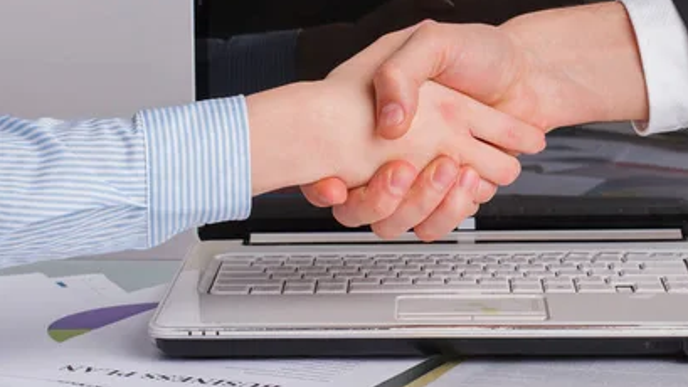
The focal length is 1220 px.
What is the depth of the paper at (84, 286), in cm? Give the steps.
Edges: (51, 279), (126, 293)
True size ≈ 7.5 cm
Size in the image = √((126 - 51)² + (293 - 279)²) = 76 px
Distance = focal length × true size / size in the image = 1220 × 7.5 / 76 = 120.4 cm
